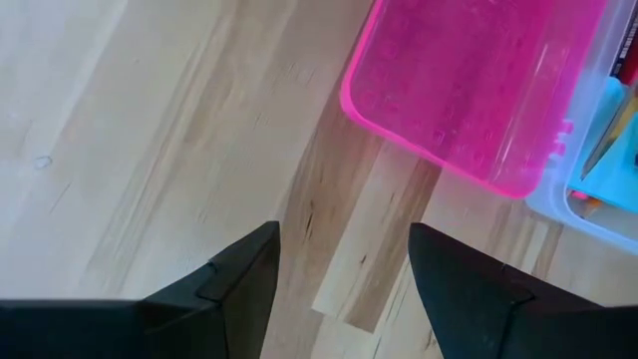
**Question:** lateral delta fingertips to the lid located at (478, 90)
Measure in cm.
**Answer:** 10 centimetres to the right

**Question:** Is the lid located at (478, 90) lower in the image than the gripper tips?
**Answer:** no

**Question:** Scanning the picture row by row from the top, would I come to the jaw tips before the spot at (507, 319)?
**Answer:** yes

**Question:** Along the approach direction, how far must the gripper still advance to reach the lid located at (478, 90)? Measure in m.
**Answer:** 0.14 metres

